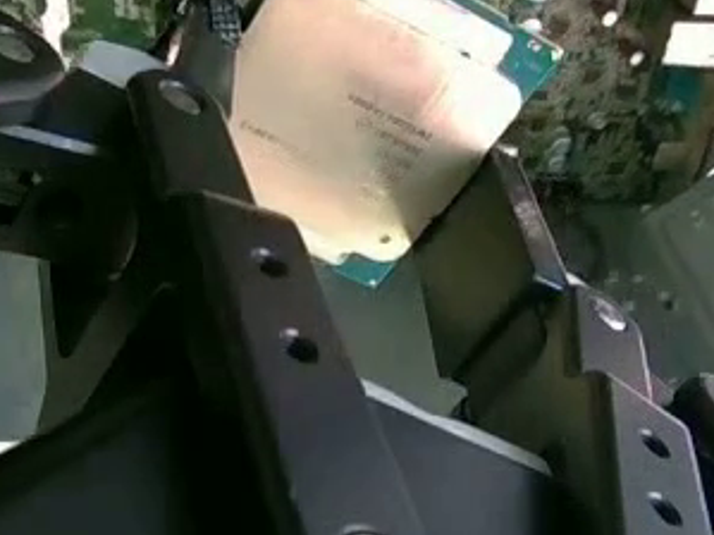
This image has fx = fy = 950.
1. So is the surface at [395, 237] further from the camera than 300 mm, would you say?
No.
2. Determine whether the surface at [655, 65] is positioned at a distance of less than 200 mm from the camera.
No.
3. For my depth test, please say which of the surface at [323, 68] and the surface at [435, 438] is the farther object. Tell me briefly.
The surface at [323, 68] is further.
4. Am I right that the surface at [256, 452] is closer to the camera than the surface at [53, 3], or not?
Yes.
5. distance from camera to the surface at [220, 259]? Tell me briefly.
Approximately 86 mm.
